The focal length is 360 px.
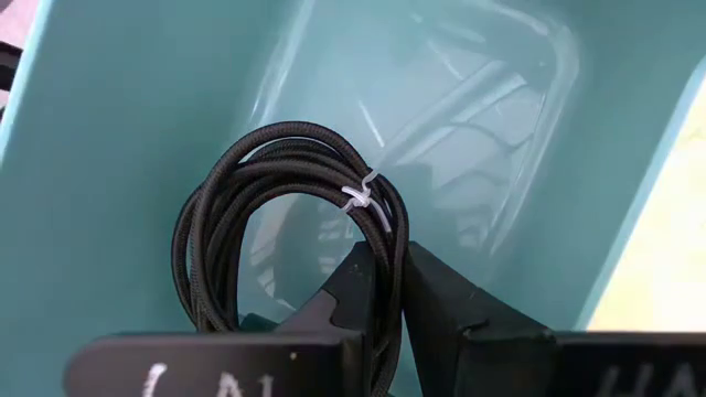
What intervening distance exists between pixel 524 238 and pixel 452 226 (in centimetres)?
2.8

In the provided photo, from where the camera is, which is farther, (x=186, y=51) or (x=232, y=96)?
(x=232, y=96)

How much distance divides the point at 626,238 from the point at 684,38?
2.10 inches

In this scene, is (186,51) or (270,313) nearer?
(186,51)

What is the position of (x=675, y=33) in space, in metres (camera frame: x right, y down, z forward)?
(0.085, -0.045, 0.094)

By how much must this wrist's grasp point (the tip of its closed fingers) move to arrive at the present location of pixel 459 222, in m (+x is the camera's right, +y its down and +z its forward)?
(0.032, -0.011, 0.037)

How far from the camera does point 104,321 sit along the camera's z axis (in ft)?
0.440

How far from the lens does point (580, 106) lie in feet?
0.435

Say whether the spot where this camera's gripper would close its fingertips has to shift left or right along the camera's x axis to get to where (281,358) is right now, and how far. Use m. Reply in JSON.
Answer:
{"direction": "left", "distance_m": 0.017}

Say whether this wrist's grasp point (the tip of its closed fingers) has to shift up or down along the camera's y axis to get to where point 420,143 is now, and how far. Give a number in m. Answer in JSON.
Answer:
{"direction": "up", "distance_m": 0.043}

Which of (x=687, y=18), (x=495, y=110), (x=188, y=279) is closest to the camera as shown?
(x=687, y=18)

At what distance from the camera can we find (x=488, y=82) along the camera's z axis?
0.143 metres

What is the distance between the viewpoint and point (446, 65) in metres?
0.146

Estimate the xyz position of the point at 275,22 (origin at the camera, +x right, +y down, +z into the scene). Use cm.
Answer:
(-3.5, -7.7, 15.3)

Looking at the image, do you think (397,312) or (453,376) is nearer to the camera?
(453,376)

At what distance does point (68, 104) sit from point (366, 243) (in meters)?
0.092

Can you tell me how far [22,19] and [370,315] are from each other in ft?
0.755

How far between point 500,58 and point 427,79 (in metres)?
0.029

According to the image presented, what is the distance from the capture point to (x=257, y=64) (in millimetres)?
155

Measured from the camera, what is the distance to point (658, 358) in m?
0.035

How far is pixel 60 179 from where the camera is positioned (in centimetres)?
10.2

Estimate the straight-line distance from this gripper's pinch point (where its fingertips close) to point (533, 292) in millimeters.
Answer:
58

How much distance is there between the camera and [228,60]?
144 mm

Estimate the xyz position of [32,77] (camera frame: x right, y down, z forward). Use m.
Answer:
(-0.080, -0.031, 0.088)

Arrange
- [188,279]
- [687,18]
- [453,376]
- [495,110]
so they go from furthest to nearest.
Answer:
[495,110] > [188,279] > [687,18] > [453,376]

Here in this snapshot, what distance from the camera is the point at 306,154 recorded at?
4.43 inches

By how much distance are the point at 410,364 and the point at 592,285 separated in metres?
0.075
